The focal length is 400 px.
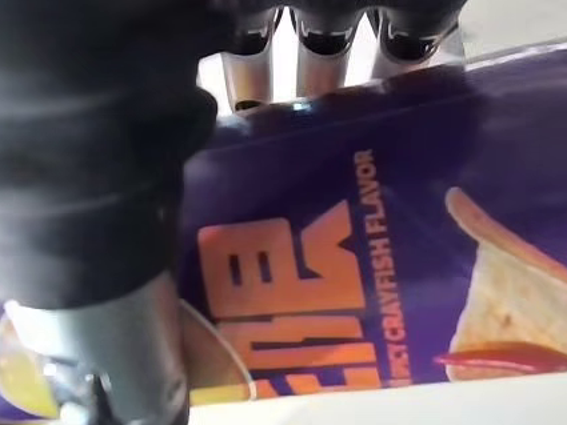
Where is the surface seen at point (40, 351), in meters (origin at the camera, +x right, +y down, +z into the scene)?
(-0.041, 0.023, 0.066)

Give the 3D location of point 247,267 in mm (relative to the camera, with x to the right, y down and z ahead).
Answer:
(-8, 12, 88)

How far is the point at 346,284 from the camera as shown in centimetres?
8.7

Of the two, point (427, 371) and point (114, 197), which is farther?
point (427, 371)

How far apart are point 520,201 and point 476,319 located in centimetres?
2.6

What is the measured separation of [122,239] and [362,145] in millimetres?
51

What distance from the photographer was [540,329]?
0.089 m

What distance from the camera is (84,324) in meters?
0.062

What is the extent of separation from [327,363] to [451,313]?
0.029 m

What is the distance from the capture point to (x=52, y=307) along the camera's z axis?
60mm

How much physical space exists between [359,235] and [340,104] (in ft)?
0.094

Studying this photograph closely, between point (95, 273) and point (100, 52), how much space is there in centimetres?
3.2

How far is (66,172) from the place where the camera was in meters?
0.048

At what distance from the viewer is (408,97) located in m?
0.086

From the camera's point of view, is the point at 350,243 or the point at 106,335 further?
the point at 350,243

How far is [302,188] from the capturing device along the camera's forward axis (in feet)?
0.282

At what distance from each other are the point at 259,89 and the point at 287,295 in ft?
0.240

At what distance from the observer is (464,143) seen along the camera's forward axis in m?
0.083

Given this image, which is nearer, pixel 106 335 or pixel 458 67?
pixel 106 335

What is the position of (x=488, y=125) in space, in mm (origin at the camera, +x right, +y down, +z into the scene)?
(40, -17, 83)

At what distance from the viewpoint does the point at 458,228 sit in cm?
8.5
